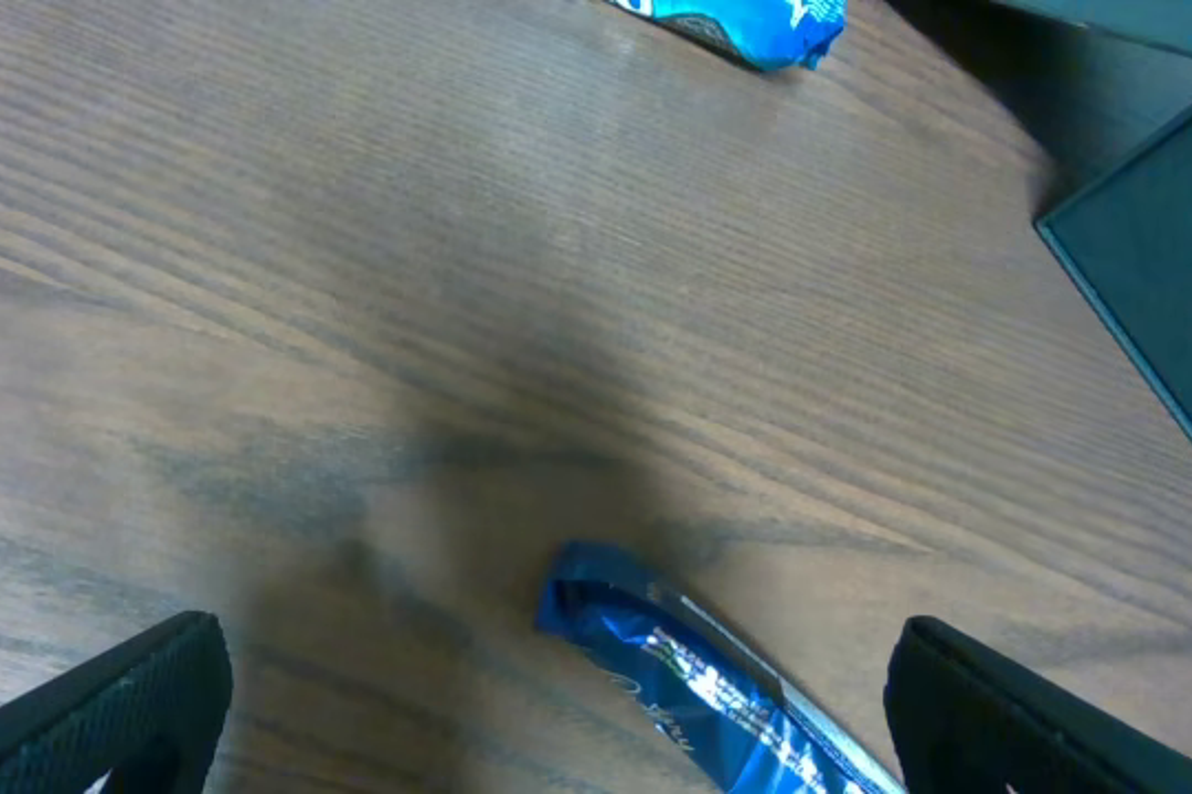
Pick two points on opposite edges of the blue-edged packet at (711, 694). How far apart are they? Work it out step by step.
Actual size: about 3.3 cm
Endpoints: (672, 740), (750, 650)
Size in pixels = sqrt((750 - 672)^2 + (740 - 650)^2) = 119 px
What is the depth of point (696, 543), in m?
0.212
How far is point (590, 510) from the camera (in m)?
0.208
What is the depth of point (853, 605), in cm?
21.7
